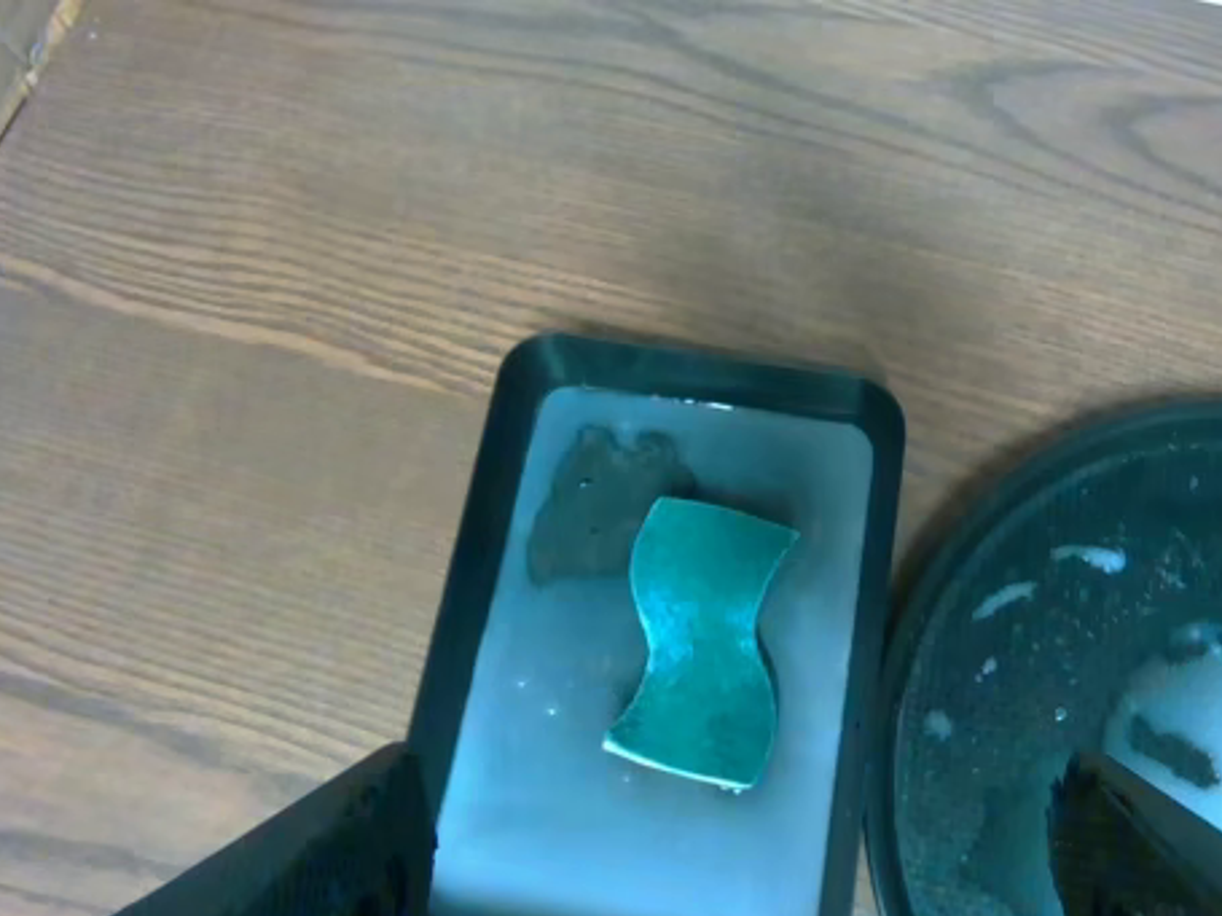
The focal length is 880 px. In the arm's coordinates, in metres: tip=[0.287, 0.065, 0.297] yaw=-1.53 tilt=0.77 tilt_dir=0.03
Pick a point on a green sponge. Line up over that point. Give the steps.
Green sponge: at (696, 726)
Spot straight below the gripper: (726, 776)
Offset right in the image ≈ -0.012 m
Offset up in the image ≈ 0.020 m
Image right, in the arm's axes = (cos(yaw), sin(yaw)) = (cos(-1.53), sin(-1.53)) = (0.041, -0.999)
Image up, in the arm's axes = (-sin(yaw), cos(yaw)) = (0.999, 0.041)
Move = offset right * image right + offset up * image up = -0.012 * (0.041, -0.999) + 0.020 * (0.999, 0.041) = (0.019, 0.013) m
New position = tip + move = (0.287, 0.065) + (0.019, 0.013) = (0.306, 0.078) m
Length of the move = sqrt(0.019^2 + 0.013^2) = 0.023 m
Lined up to begin with (within 0.02 m)? 0.023 >= 0.02, so no
